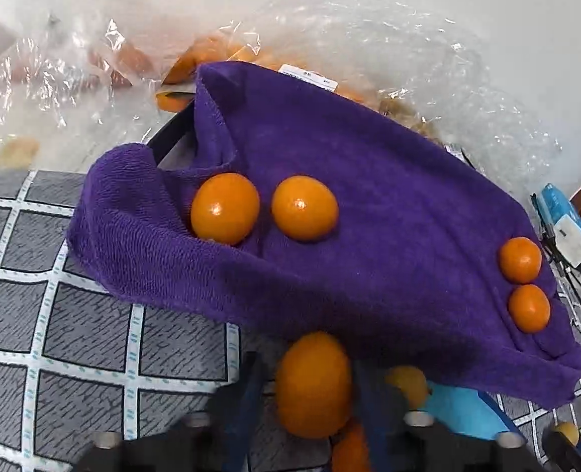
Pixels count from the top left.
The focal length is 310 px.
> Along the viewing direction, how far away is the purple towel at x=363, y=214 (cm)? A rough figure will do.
20 cm.
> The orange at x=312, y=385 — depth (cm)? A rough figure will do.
10 cm.
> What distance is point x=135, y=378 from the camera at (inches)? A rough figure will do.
4 in.
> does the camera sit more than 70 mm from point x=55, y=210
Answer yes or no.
Yes.
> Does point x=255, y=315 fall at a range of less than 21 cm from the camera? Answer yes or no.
Yes.
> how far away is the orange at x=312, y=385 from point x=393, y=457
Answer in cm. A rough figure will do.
4 cm.
